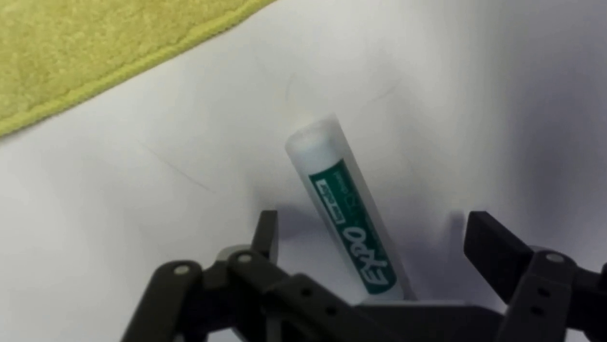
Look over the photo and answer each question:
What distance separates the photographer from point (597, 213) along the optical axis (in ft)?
0.576

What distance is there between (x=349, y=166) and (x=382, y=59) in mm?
50

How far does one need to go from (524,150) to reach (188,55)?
0.519ft

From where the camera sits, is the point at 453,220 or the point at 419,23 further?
the point at 453,220

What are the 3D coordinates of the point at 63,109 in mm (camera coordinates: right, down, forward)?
(-103, -26, 153)

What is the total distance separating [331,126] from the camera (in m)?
0.160

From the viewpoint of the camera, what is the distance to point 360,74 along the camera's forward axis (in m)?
0.155

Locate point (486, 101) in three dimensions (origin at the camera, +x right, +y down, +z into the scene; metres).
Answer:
(0.083, -0.031, 0.160)

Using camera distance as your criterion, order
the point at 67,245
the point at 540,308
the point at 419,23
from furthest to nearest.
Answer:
the point at 67,245, the point at 419,23, the point at 540,308

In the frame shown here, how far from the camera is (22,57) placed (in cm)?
14.2

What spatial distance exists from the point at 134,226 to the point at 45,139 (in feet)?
0.176

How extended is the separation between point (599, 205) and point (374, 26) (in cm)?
14.2

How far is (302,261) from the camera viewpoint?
17.9 cm

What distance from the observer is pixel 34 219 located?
0.547 feet

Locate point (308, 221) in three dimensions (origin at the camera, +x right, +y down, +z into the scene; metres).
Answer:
(0.003, 0.025, 0.173)

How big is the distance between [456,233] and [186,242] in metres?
0.134

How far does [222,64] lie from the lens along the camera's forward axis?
152 millimetres

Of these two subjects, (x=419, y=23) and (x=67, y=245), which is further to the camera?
(x=67, y=245)

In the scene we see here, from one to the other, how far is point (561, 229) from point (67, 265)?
24.7 centimetres

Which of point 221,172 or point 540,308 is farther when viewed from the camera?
point 221,172

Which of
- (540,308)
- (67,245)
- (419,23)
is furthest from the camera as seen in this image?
(67,245)

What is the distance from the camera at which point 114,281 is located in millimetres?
178

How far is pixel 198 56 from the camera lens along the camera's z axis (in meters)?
0.150
